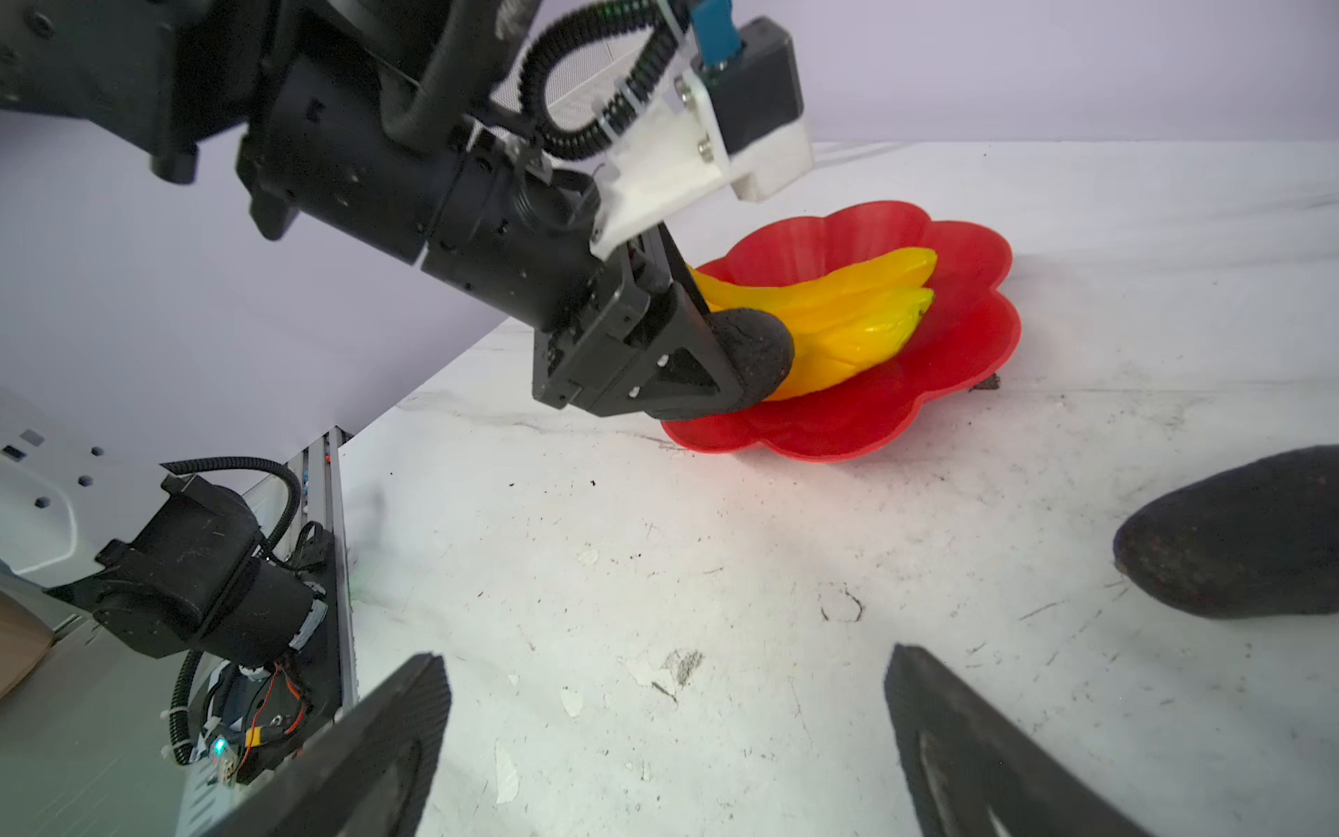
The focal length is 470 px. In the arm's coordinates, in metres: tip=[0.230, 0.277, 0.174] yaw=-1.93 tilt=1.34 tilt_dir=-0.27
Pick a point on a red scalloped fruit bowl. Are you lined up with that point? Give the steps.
Red scalloped fruit bowl: at (830, 248)
Where the gripper would land, going straight down: (802, 828)
Offset right in the image ≈ 0.113 m
Offset up in the image ≈ 0.343 m
Image right, in the arm's axes = (cos(yaw), sin(yaw)) = (cos(-1.93), sin(-1.93)) = (-0.352, -0.936)
Image up, in the arm's axes = (-sin(yaw), cos(yaw)) = (0.936, -0.352)
Move = offset right * image right + offset up * image up = 0.113 * (-0.352, -0.936) + 0.343 * (0.936, -0.352) = (0.281, -0.227) m
Target = tip + move = (0.230, 0.277) + (0.281, -0.227) = (0.511, 0.050) m
Distance to move = sqrt(0.281^2 + (-0.227)^2) = 0.361 m
Lined up (within 0.02 m)? 0.361 >= 0.02, so no
